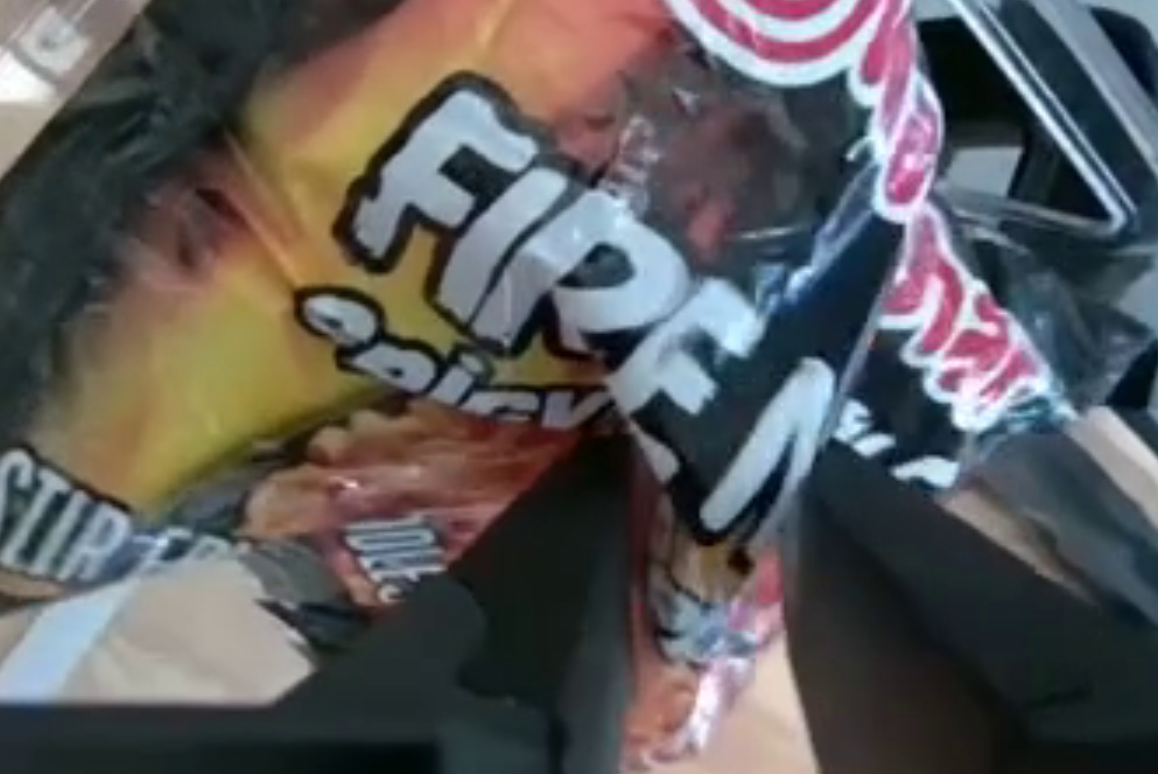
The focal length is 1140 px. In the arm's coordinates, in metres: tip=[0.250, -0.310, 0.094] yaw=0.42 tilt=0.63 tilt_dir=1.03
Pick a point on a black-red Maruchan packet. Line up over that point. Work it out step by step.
Black-red Maruchan packet: pixel (484, 316)
Where the gripper would land: (712, 480)
Gap right in the image ≈ -0.024 m
Gap up in the image ≈ 0.016 m
Image right, in the arm's axes = (cos(yaw), sin(yaw)) = (cos(0.42), sin(0.42)) = (0.913, 0.408)
Image up, in the arm's axes = (-sin(yaw), cos(yaw)) = (-0.408, 0.913)
Move = gap right · image right + gap up · image up = -0.024 · (0.913, 0.408) + 0.016 · (-0.408, 0.913) = (-0.028, 0.005) m
Target = tip + move = (0.250, -0.310) + (-0.028, 0.005) = (0.222, -0.305) m
Length of the move = √((-0.028)² + 0.005²) = 0.028 m
Lined up before moving (within 0.02 m)? 0.028 ≥ 0.02, so no
